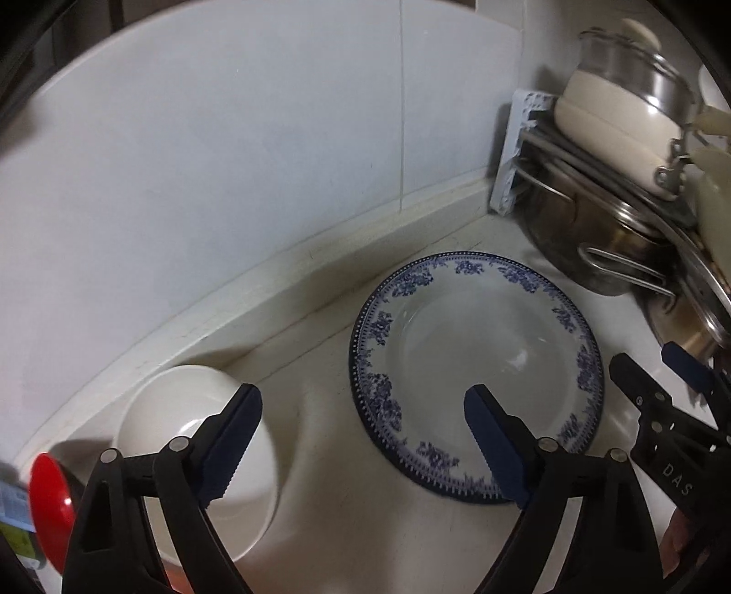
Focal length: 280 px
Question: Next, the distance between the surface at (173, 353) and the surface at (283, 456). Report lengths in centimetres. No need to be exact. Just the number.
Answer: 11

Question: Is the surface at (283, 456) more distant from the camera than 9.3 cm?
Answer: yep

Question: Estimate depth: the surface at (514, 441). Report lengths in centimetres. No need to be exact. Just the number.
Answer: 7

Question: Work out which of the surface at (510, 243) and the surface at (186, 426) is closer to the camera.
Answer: surface at (186, 426)

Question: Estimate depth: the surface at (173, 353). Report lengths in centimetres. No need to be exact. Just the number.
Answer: 17

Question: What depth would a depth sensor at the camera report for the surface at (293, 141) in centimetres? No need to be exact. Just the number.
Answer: 14

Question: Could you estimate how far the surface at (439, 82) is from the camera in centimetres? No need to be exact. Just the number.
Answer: 16

